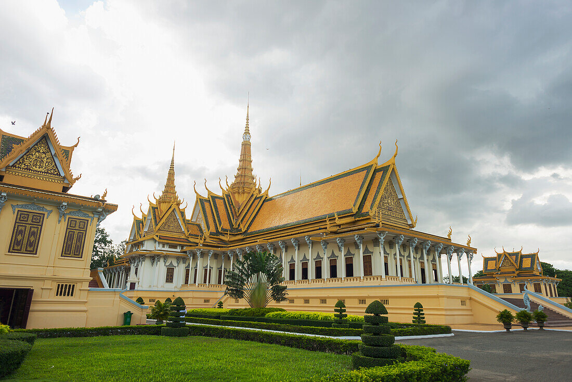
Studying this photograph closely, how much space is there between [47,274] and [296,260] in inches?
644

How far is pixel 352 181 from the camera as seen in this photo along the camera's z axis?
95.8 feet

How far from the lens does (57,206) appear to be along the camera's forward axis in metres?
14.7

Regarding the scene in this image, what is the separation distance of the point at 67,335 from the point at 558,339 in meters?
16.6

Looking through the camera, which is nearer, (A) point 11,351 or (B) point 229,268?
(A) point 11,351

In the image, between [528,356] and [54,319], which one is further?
[54,319]

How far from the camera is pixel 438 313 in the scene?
55.8 feet

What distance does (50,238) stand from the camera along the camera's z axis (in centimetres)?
1439

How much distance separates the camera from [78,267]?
48.3 ft

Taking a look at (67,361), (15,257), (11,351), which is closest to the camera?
(11,351)

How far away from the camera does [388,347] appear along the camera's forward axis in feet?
21.4

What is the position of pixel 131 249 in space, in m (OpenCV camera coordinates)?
(-17.60, 6.59, 39.91)

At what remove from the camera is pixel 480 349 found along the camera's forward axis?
955 centimetres

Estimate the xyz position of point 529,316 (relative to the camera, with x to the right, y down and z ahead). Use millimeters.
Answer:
(10523, 5436, 15188)

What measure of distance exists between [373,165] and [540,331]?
15.9 m

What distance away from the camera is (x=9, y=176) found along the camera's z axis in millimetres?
14680

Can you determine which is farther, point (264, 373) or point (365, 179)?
point (365, 179)

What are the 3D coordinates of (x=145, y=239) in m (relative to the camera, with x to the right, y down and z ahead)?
(-13.57, 4.71, 33.97)

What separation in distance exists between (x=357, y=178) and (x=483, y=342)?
18780mm

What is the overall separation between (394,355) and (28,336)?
7.74 m

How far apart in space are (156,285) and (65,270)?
19803mm

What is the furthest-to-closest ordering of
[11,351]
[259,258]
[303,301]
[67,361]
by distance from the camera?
[303,301], [259,258], [67,361], [11,351]

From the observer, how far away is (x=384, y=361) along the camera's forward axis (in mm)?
6293
